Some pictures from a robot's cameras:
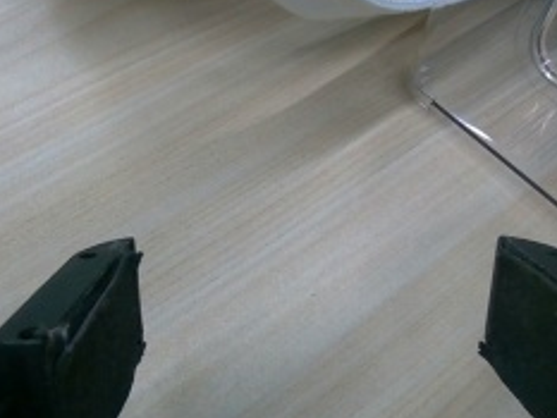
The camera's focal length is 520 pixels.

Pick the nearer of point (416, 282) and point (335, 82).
point (416, 282)

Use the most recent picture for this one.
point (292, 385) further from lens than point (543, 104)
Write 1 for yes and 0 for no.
0

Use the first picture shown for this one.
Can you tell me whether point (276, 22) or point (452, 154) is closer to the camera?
point (452, 154)

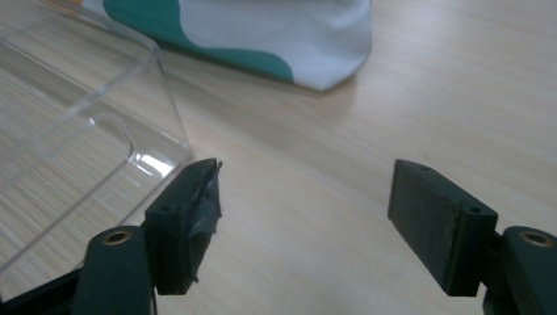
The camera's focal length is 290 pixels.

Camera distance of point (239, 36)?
21.6 centimeters

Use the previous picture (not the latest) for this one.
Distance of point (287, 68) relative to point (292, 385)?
10.9 centimeters

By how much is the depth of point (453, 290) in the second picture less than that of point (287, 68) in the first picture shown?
11.3 centimeters

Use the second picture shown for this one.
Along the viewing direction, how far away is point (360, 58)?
22.5 centimeters

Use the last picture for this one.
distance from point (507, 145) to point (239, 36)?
21.2 centimeters

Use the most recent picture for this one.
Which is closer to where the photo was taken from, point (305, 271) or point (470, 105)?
point (305, 271)

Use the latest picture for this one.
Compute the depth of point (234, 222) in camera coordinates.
16.9 centimeters

